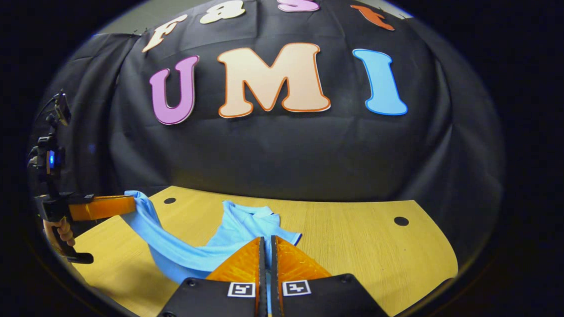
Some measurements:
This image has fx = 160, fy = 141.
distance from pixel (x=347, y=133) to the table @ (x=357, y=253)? Around 15.4 in, point to point.
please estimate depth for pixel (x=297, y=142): Maybe 19.9 in.
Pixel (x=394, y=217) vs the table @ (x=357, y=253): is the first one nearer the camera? no
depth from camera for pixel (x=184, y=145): Roughly 21.6 in.
